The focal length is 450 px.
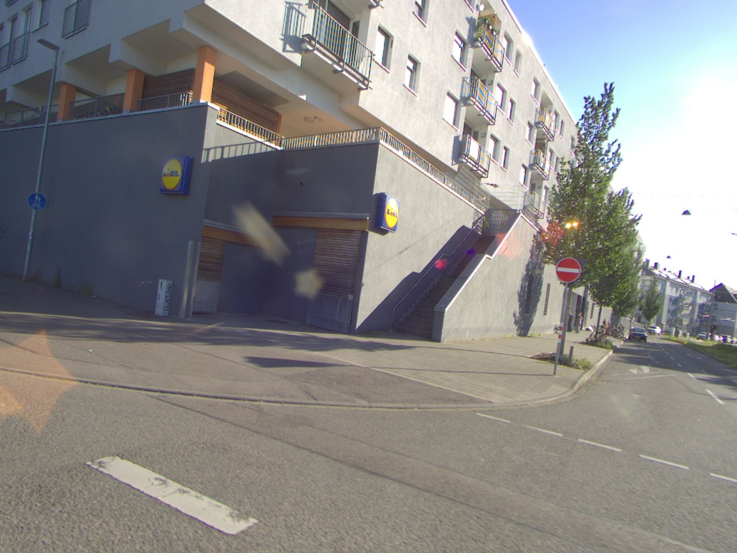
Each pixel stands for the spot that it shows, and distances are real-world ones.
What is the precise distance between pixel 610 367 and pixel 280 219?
43.4ft

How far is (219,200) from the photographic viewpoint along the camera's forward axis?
13.8 m

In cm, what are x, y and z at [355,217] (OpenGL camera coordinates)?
(-38, 166, -1347)

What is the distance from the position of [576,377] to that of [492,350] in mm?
3417

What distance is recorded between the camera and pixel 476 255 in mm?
17194

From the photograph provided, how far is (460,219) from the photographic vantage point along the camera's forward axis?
63.9ft

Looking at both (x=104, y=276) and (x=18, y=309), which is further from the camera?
(x=104, y=276)

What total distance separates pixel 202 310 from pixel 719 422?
12.8 meters

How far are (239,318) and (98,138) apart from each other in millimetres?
7423

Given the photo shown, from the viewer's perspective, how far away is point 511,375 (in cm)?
1055

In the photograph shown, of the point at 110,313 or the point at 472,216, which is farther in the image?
the point at 472,216

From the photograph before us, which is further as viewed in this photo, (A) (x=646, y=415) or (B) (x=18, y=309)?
(B) (x=18, y=309)

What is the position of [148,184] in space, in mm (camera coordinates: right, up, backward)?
(-6395, 2577, -13185)

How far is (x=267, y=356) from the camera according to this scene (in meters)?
8.57

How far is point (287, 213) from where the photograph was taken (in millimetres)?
15316

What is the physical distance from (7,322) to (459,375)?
9.06 meters

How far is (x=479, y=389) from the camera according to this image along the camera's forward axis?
8705 millimetres

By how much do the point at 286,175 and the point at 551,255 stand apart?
9.24 m

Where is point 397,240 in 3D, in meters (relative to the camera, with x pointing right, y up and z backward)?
(0.96, 1.12, -14.91)

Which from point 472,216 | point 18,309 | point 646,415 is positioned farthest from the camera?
point 472,216

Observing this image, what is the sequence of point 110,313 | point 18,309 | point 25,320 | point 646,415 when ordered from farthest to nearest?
point 110,313 → point 18,309 → point 25,320 → point 646,415

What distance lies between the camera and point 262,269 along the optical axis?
50.6ft

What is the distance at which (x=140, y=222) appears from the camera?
525 inches
